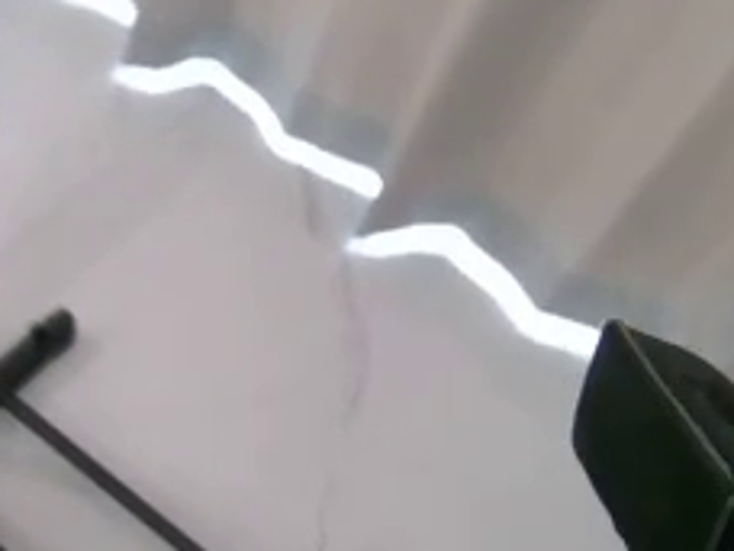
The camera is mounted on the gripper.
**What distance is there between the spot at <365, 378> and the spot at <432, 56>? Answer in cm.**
Roughly 39.2cm

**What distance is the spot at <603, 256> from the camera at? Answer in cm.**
Roughly 135.9cm

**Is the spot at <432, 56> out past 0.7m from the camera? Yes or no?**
Yes

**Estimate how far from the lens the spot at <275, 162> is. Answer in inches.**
Roughly 58.0in

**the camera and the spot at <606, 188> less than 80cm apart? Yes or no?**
No

